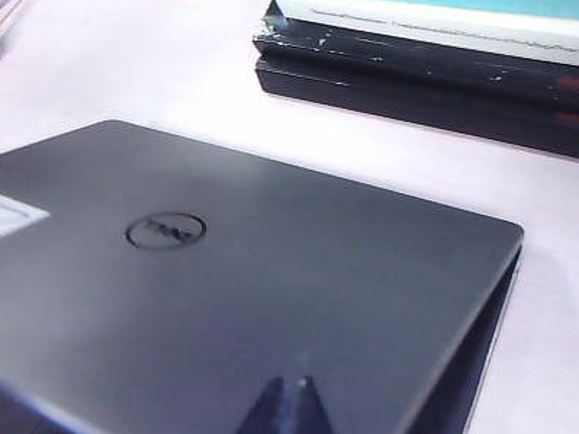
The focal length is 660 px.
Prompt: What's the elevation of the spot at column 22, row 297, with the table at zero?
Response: 14.0 cm

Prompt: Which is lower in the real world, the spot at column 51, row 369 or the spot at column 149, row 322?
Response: The spot at column 149, row 322

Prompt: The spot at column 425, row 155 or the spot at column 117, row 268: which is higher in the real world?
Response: The spot at column 117, row 268

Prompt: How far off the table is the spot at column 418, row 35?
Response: 5.1 cm

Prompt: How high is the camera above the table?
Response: 36.2 cm

